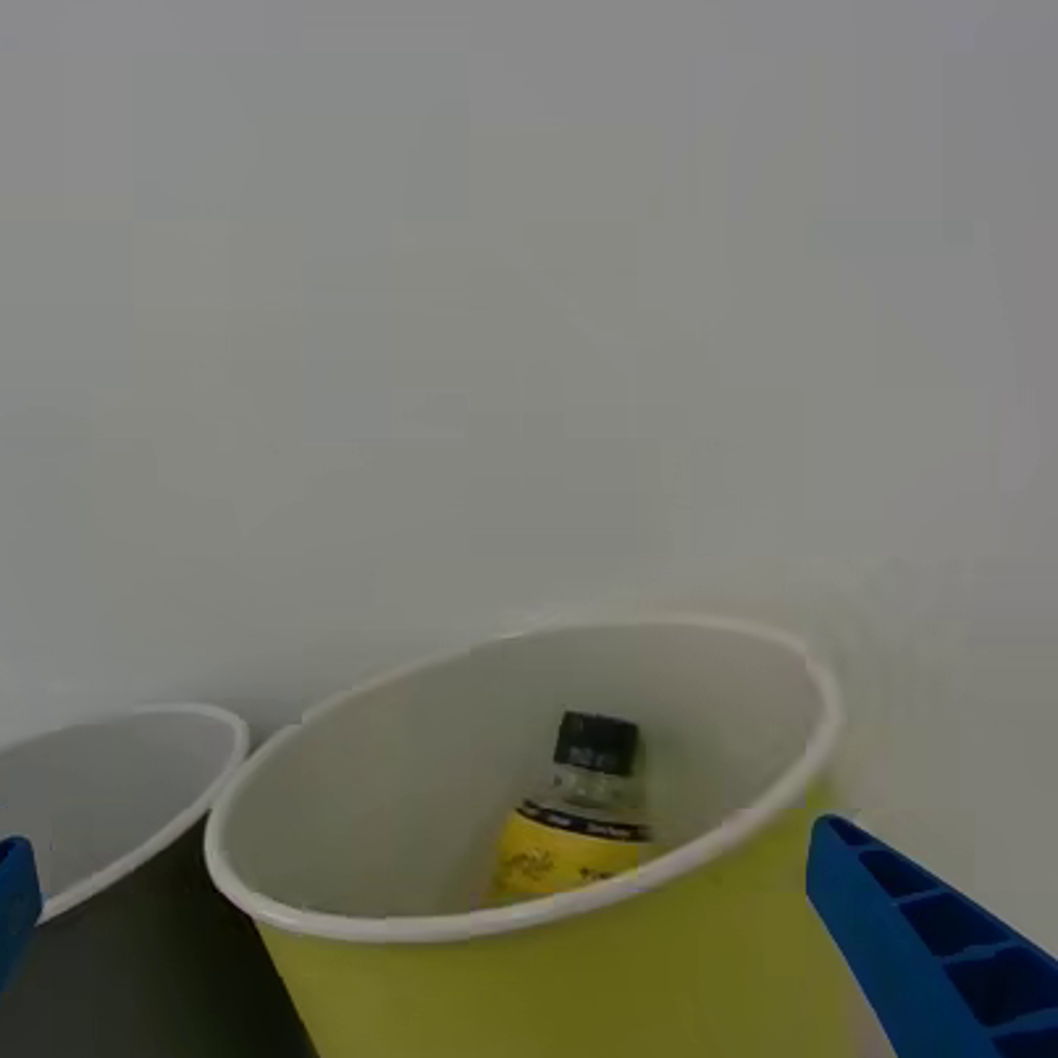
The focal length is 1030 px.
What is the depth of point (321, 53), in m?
0.393
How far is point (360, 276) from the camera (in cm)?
41.1
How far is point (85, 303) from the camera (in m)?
0.447
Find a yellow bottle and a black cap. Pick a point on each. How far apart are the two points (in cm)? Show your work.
Yellow bottle: at (592, 809), depth ≈ 38.1 cm
Black cap: at (578, 741), depth ≈ 38.9 cm
Difference in the image plane ≈ 2.4 cm
Depth difference = 38.9 − 38.1 = 0.8 cm
Distance = √(difference in the image plane² + depth difference²) = √(2.4² + 0.8²) = 2.5 cm
